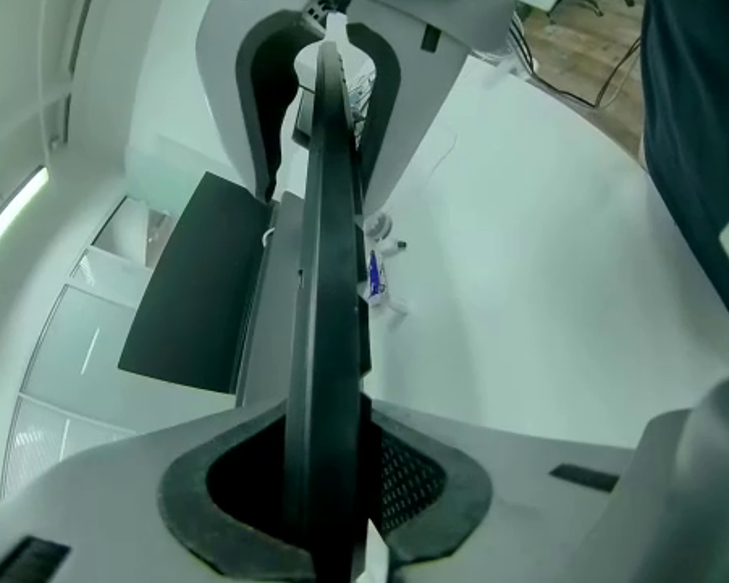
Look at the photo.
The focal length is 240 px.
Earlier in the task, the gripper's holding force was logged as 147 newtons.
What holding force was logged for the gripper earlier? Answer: The logged holding force was 147 newtons.
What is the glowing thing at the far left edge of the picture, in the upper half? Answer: A ceiling light
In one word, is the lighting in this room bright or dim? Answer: Bright
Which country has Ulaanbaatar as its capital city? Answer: Mongolia
quick q: the surface at (461, 352) farther from cam than the point at (327, 276)? Answer: Yes.
Compute the norm of the vector from the surface at (272, 270) to the point at (327, 276). Answer: 40.1 cm.
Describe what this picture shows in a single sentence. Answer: A wide-angle view shows a gripper's grey jaws around a long, dark, flat object over a white table, with a dark panel to the left and dark fabric at the right edge.
